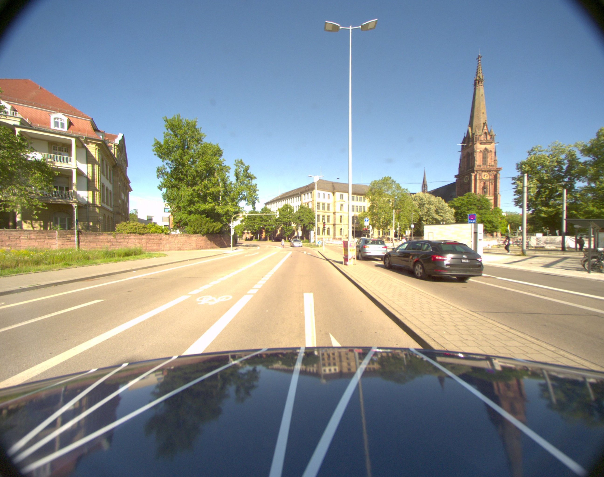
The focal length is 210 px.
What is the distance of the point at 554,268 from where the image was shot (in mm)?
12078

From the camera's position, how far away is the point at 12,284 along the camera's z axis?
8048 millimetres

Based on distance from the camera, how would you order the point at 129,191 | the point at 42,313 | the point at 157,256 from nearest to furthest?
1. the point at 42,313
2. the point at 157,256
3. the point at 129,191

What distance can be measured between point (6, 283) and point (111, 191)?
3913cm

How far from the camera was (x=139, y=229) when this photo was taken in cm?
2393

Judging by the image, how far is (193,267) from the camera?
13.7 metres

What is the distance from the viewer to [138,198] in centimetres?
7345

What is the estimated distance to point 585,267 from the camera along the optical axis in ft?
32.7

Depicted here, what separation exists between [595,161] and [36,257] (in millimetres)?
67976

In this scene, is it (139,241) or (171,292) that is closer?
(171,292)

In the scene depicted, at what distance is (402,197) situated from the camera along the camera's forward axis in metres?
59.9

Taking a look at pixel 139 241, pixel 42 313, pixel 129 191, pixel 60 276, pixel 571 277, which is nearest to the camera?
pixel 42 313

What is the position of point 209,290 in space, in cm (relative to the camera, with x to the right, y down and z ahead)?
(-319, 169, 721)

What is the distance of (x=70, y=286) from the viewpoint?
8.43m

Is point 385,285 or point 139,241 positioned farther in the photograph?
point 139,241

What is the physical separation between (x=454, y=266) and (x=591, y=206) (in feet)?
169

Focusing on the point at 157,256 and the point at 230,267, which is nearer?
the point at 230,267

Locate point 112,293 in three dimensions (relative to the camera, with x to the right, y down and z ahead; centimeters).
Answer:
(-648, 178, 720)

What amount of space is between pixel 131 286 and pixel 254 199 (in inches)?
1092

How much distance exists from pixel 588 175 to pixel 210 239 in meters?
62.0

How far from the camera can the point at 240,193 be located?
34.8 metres

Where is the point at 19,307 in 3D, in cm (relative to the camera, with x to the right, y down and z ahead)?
(-780, 184, 583)

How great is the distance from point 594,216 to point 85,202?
80.9m
